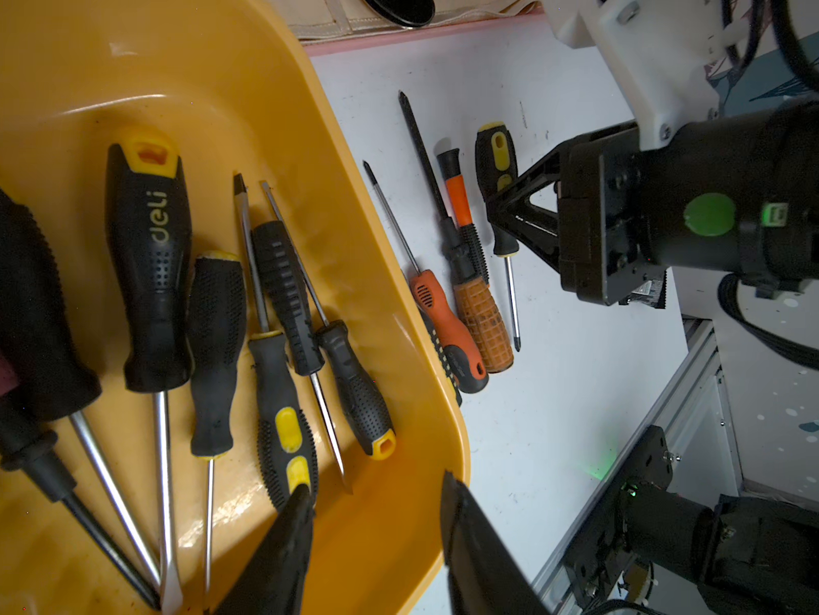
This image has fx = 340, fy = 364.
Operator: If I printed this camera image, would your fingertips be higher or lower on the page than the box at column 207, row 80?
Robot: lower
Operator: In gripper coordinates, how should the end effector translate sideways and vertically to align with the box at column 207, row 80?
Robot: 73 mm left, then 101 mm up
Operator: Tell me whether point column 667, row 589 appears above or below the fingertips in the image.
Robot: below
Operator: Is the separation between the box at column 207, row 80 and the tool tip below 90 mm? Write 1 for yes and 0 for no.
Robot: 0
